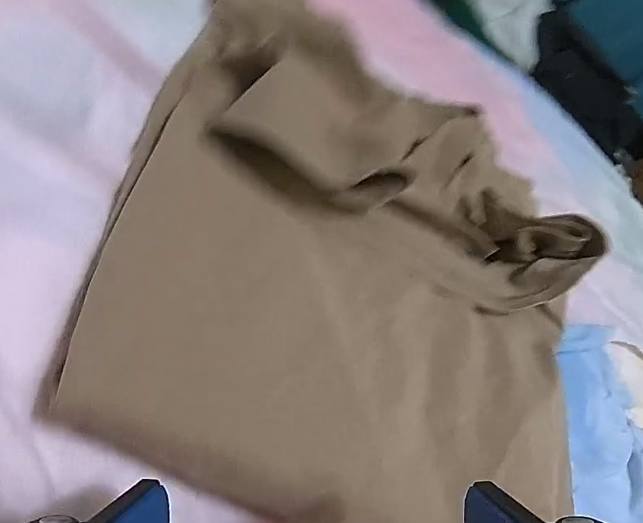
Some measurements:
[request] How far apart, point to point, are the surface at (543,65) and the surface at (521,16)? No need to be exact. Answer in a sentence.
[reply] distance from the surface at (543,65) to the surface at (521,16) is roughly 0.12 meters
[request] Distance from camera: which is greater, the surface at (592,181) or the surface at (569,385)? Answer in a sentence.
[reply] Of the surface at (592,181) and the surface at (569,385), the more remote from the camera is the surface at (592,181).
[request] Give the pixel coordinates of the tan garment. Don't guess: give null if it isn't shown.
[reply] (313,299)
